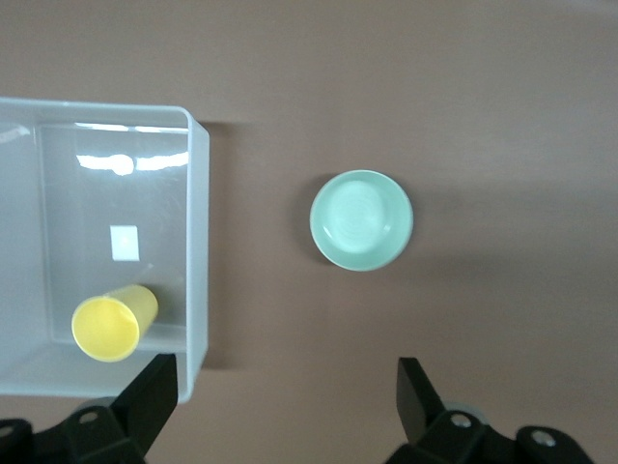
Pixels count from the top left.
**Left or right: where is the cup located at (112, 321) relative to the jaws?**
left

**Depth reading at the cup located at (112, 321)? In centimetres, please.**
46.5

